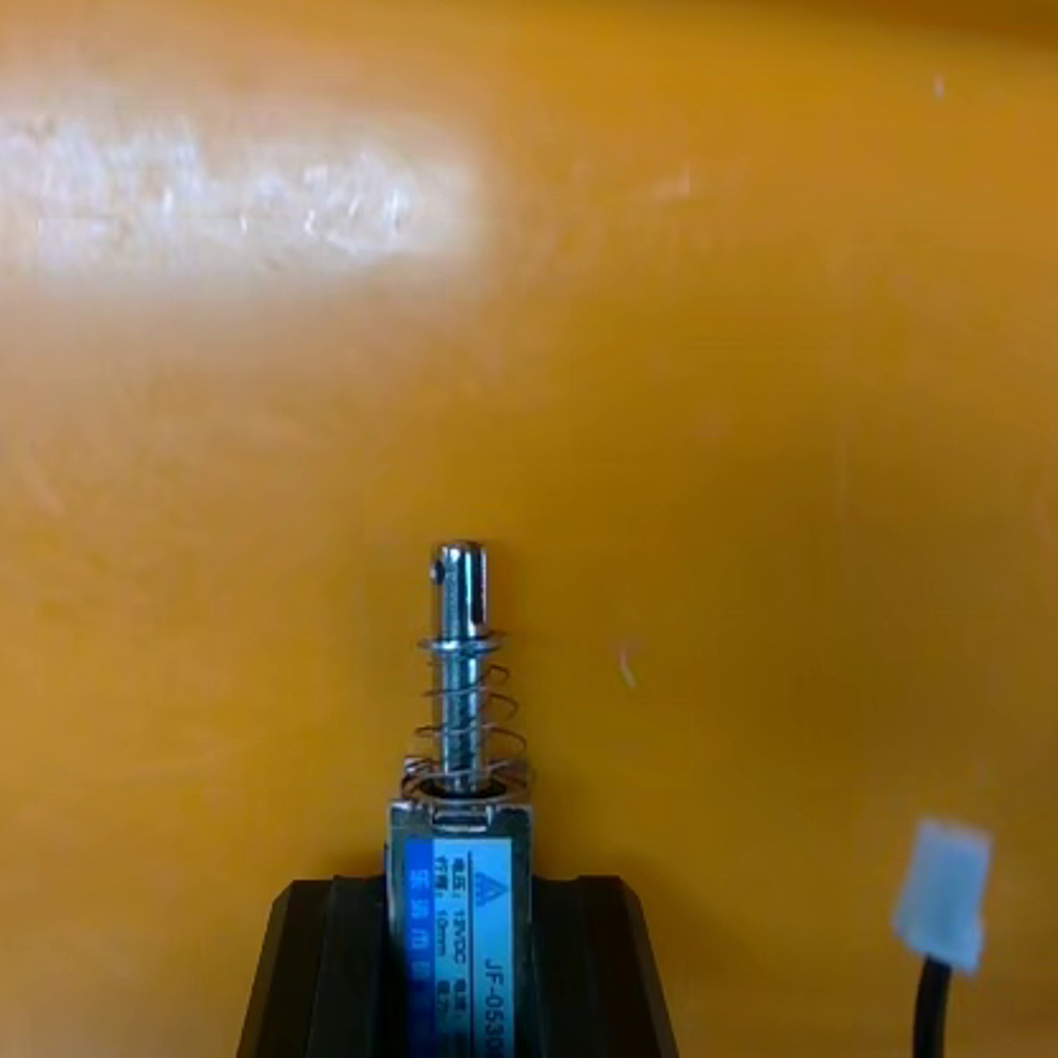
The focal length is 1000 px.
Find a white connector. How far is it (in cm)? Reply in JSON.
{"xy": [944, 891], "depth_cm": 10.3}
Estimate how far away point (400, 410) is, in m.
0.105
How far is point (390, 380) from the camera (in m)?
0.105
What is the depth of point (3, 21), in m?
0.106
